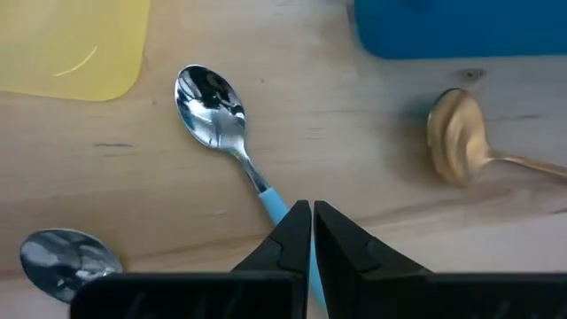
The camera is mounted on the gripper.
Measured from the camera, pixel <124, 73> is 14.2 cm away.
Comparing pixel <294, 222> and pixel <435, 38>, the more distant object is pixel <435, 38>.
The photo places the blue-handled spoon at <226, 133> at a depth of 14.0 cm.
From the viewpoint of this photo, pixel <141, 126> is 14.2 cm away.
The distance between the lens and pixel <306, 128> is 15.0 cm.
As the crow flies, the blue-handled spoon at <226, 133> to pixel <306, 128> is 4.1 cm.
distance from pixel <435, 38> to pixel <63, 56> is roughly 19.5 cm
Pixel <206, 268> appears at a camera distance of 13.8 cm.
